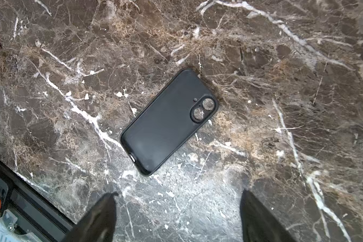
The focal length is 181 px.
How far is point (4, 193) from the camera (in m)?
0.337
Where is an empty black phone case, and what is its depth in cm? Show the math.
Position in the image: (168, 120)
Edges: (130, 159), (204, 84)
Span in the image = sqrt((204 - 130)^2 + (159 - 84)^2) = 105 px
Physical span: about 15.1 cm
Depth = focal length * physical span / span in the image = 181 * 15.1 / 105 = 26.0 cm
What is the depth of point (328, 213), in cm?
20.3
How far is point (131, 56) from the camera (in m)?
0.282
